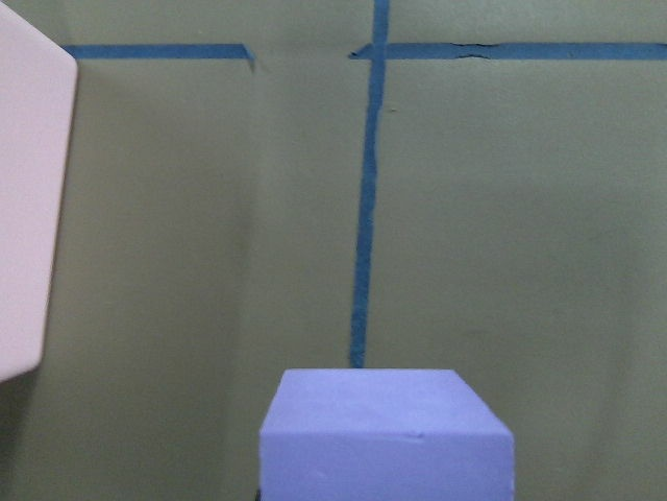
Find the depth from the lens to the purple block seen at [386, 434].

99 millimeters

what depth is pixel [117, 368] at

330 millimeters

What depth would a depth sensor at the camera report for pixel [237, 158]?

320 millimeters

